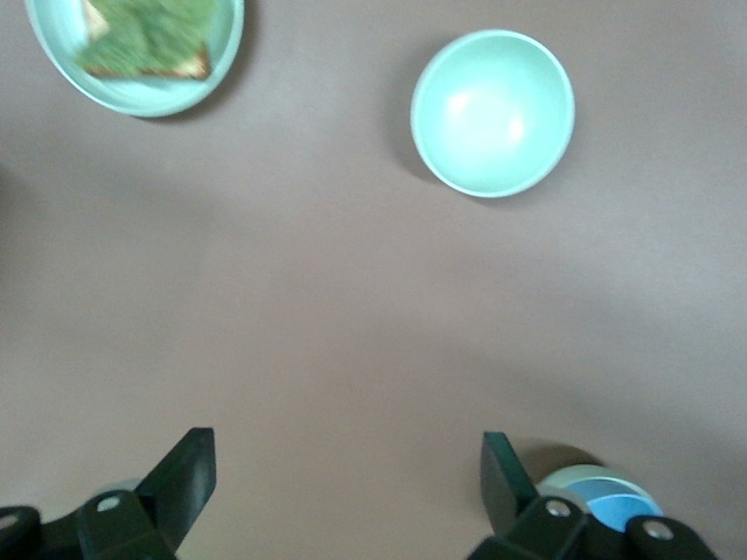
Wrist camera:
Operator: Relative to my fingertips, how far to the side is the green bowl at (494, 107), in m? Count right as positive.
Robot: 0.120
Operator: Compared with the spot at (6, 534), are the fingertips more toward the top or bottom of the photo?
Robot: top
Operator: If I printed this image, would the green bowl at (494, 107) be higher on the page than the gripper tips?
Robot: yes
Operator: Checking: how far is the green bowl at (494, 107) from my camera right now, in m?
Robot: 0.424
